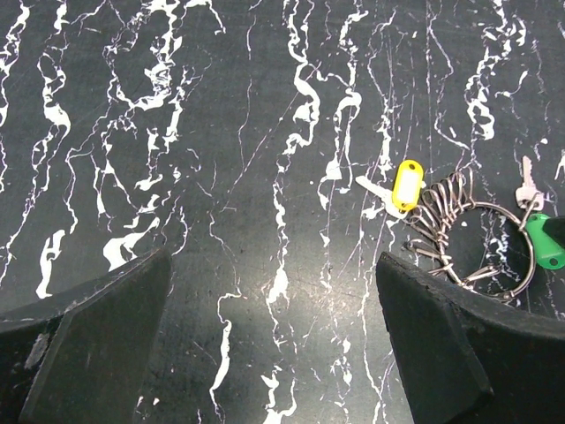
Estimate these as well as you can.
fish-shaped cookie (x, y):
Fish-shaped cookie not found
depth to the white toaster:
Can't see any white toaster
